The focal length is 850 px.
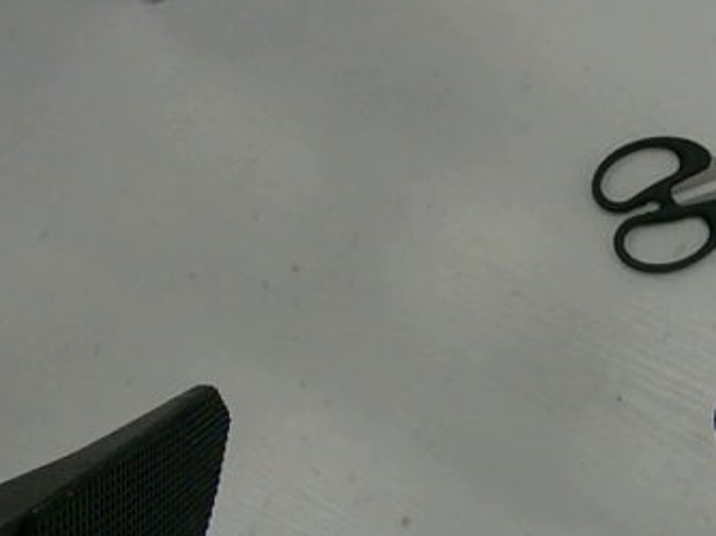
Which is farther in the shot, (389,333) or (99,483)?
(389,333)

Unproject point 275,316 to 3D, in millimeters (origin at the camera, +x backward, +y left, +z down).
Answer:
(-388, 36, 22)

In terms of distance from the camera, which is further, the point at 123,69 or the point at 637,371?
the point at 123,69

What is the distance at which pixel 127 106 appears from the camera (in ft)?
1.46

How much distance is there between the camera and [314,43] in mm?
420

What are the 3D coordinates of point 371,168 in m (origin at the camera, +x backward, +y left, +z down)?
(-0.392, -0.007, -0.046)

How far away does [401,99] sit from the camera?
1.300ft

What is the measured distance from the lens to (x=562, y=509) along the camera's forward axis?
32.5 centimetres

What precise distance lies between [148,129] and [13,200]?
0.259 ft

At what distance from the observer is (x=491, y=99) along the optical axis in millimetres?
382

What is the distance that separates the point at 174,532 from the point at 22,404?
12.46 inches

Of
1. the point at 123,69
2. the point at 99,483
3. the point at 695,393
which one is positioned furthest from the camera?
the point at 123,69

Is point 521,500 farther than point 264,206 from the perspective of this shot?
No

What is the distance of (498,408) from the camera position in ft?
1.13

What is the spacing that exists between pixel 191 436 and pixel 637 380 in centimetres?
23.6

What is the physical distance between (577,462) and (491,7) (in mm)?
212

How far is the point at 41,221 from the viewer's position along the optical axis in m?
0.44

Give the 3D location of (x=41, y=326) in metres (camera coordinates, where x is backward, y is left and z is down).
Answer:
(-0.426, 0.149, 0.028)

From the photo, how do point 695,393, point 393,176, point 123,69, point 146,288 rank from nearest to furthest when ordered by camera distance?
1. point 695,393
2. point 393,176
3. point 146,288
4. point 123,69

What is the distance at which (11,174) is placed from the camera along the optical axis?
0.46 metres

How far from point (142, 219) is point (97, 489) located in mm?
330

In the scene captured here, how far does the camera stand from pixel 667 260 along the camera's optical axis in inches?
13.22
